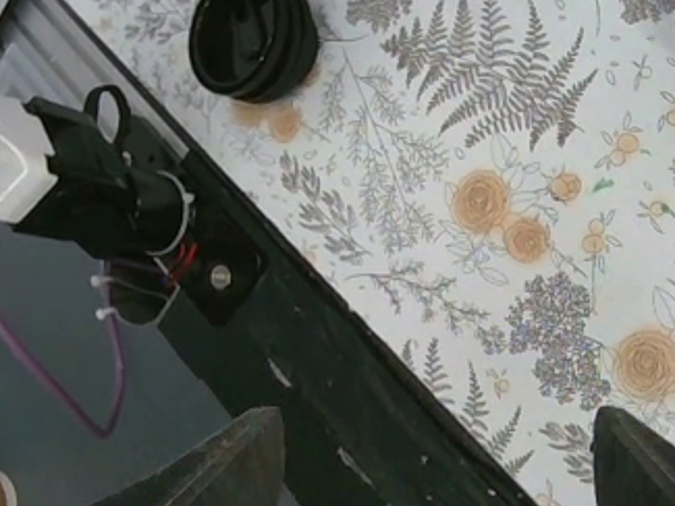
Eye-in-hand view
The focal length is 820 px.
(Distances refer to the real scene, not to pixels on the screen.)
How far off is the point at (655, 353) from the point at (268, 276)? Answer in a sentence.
The distance is about 292 millimetres.
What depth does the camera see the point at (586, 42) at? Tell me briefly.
483 millimetres from the camera.
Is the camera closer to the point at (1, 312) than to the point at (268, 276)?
No.
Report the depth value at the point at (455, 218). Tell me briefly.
Roughly 524 millimetres.
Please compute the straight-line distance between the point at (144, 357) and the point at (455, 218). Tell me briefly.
Best guess: 305 millimetres.
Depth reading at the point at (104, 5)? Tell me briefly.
About 757 millimetres.
